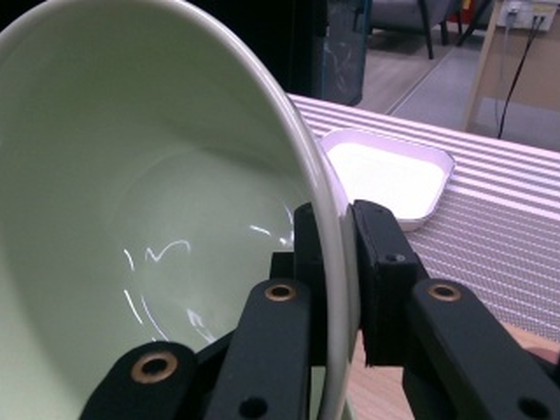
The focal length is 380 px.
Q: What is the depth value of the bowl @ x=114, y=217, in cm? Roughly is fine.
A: 17
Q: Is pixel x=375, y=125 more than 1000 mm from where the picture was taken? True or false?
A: false
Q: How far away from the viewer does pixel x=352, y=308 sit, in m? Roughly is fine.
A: 0.08
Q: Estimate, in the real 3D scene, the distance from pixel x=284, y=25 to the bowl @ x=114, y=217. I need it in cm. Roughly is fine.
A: 138
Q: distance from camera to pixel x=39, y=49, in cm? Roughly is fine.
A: 12
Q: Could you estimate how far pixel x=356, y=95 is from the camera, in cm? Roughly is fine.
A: 209
